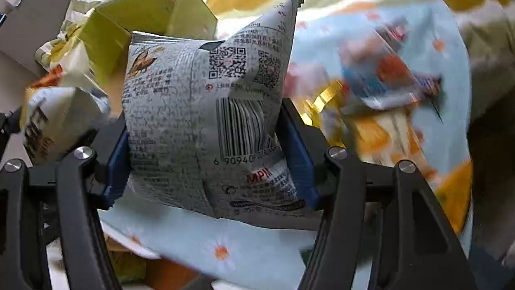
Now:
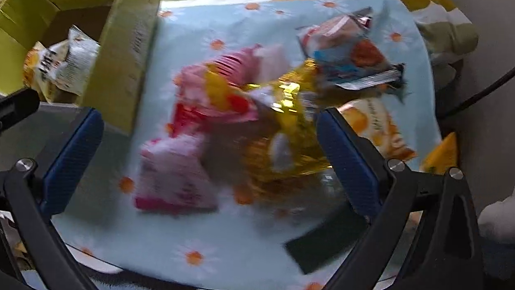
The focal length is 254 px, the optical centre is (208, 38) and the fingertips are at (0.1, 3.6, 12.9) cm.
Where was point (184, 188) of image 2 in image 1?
[223, 193]
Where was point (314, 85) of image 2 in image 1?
[339, 103]
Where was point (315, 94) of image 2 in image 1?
[340, 111]
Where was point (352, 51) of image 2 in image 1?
[377, 67]
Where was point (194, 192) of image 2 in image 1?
[230, 196]
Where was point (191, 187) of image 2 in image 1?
[228, 192]
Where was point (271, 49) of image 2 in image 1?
[309, 67]
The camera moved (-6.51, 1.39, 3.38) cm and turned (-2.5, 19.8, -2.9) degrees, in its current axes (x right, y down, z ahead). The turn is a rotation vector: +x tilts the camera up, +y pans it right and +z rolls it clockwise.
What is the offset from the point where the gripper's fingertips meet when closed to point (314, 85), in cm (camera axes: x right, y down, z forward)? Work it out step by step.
Match in image 1: (339, 103)
Lens distortion: too large to triangulate
Depth ≈ 25.6 cm
Right of the camera ≈ 11.6 cm
Down from the camera ≈ 5.1 cm
From the fingertips = (right, down, depth) − fingertips = (11.6, 5.1, 25.6) − (0.1, 3.6, 12.9) = (11.5, 1.5, 12.7) cm
Is that point where the fingertips would close? no
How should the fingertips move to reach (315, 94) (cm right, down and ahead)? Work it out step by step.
Match in image 1: (340, 111)
Lens distortion: too large to triangulate
Depth ≈ 24.9 cm
Right of the camera ≈ 11.5 cm
Down from the camera ≈ 5.9 cm
From the fingertips = (right, down, depth) − fingertips = (11.5, 5.9, 24.9) − (0.1, 3.6, 12.9) = (11.4, 2.3, 12.0) cm
Is that point where the fingertips would close? no
